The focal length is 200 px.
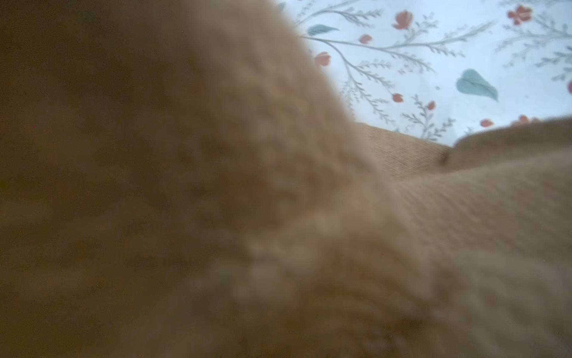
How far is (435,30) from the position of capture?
0.17 m

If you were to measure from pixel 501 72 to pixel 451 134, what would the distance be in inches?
2.05

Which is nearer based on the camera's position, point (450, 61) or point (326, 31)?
point (450, 61)

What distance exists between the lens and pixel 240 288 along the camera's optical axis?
55 millimetres

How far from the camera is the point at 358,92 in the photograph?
18.8 cm

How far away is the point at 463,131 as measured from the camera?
0.539 ft

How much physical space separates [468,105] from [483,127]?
0.02 meters

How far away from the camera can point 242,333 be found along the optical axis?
5.1 centimetres

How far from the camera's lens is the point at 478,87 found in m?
0.16

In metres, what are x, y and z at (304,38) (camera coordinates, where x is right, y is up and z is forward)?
(0.027, 0.129, 0.202)

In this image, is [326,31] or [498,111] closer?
[498,111]

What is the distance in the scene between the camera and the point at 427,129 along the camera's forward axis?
17.2cm

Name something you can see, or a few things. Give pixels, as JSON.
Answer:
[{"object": "bag", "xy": [216, 201]}]

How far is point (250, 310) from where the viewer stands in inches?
2.07

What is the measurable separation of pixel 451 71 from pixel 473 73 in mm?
15

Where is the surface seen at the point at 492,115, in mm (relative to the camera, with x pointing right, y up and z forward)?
(170, 44, 158)
